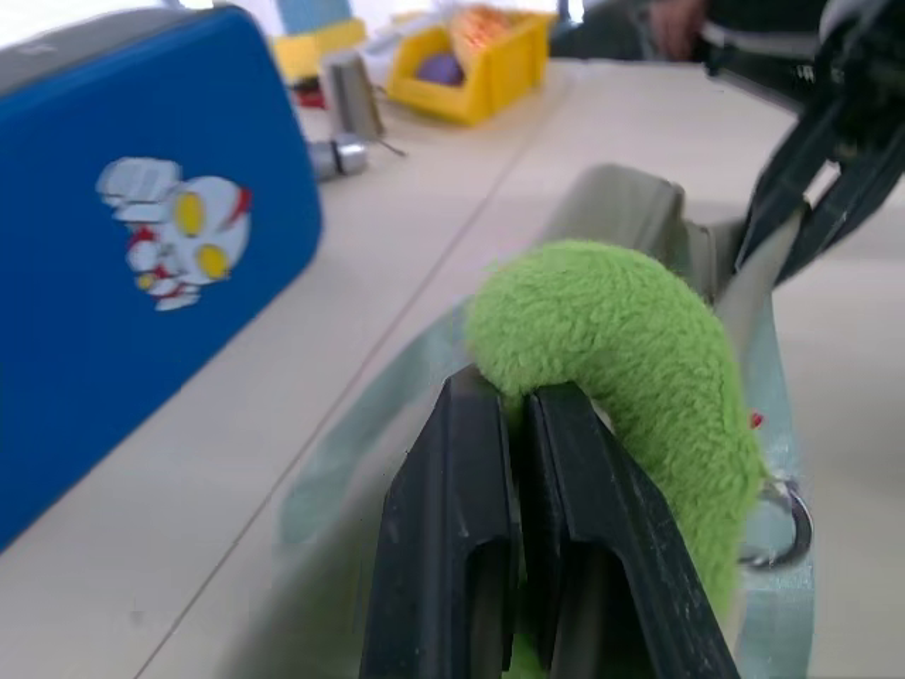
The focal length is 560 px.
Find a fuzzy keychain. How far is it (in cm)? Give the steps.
Location: (637, 354)
Edges: (506, 264), (757, 503)
Size in pixels = sqrt((757 - 506)^2 + (503 - 264)^2) = 347 px
True size: about 5.2 cm
Depth = focal length * true size / size in pixels = 560 * 5.2 / 347 = 8.4 cm
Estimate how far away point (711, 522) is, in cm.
8.3
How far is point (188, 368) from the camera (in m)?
0.361
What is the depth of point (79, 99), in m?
0.267
